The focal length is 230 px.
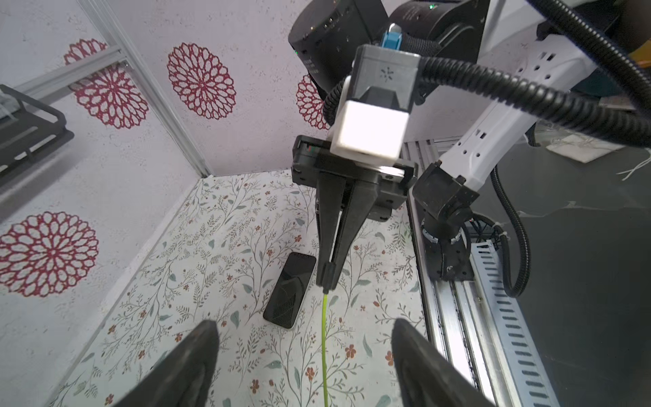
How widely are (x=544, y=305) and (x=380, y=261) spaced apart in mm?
247

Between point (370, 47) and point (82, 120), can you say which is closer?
point (370, 47)

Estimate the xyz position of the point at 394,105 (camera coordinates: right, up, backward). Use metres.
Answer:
(0.036, 0.039, -0.098)

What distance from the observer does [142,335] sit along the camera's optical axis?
0.49 meters

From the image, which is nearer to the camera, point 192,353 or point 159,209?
point 192,353

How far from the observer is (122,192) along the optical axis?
2.046 feet

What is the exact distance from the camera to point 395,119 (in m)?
0.10

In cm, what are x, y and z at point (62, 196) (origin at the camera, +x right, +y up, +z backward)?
(-55.6, 1.0, -50.9)

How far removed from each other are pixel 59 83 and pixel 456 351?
3.037ft

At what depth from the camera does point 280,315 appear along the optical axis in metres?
0.43

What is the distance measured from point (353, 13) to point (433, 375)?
19.3 centimetres

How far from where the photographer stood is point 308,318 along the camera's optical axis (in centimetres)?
42.5

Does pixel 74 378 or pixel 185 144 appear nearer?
pixel 74 378

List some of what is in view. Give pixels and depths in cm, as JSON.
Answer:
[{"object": "floral-printed worktop", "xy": [211, 268], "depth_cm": 56.2}]

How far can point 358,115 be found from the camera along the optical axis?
0.332ft

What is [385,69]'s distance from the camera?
97mm

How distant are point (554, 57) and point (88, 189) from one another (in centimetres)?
89.9

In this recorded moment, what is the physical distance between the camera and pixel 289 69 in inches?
24.29
